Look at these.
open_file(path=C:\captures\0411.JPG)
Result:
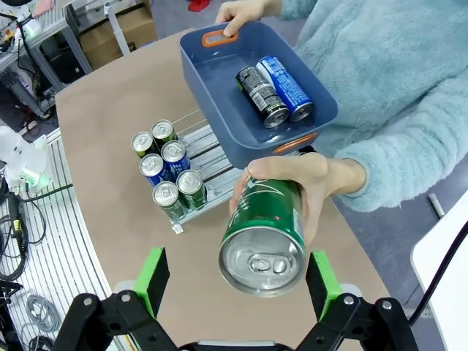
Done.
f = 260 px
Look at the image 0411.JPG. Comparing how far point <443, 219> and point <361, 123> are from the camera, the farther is point <443, 219>.
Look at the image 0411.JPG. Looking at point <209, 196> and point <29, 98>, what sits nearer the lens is point <209, 196>.
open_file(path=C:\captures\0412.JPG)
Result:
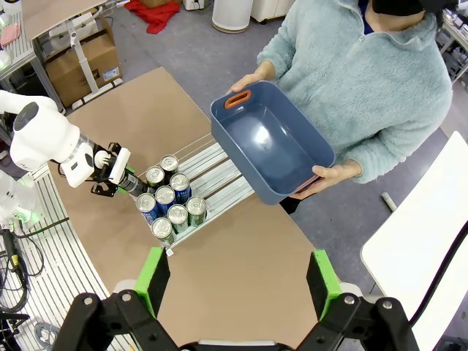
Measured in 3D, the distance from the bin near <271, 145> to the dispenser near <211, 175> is 24.5cm.
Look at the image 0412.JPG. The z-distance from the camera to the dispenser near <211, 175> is 84.7cm.
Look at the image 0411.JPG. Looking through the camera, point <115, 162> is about 68.5cm away.
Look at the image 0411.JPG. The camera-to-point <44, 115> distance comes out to 171.7cm.
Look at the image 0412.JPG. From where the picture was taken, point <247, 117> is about 71.4cm away.
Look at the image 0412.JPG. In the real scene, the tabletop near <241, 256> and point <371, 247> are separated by 47.3cm, point to point.
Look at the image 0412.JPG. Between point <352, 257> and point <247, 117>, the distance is 150.6cm.
